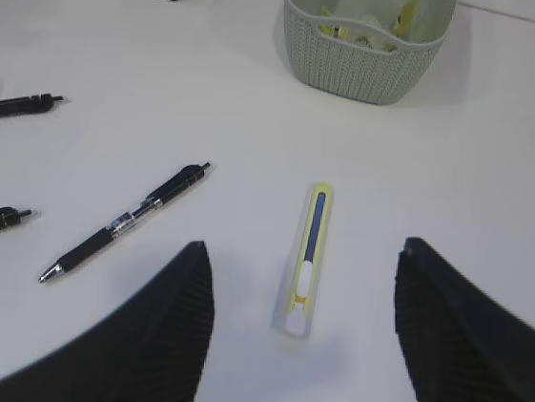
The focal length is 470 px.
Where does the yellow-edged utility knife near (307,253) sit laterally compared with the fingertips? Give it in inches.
0.3 inches to the right
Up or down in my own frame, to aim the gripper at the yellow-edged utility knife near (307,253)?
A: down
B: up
A
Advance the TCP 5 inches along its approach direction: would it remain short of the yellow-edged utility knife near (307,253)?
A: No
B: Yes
B
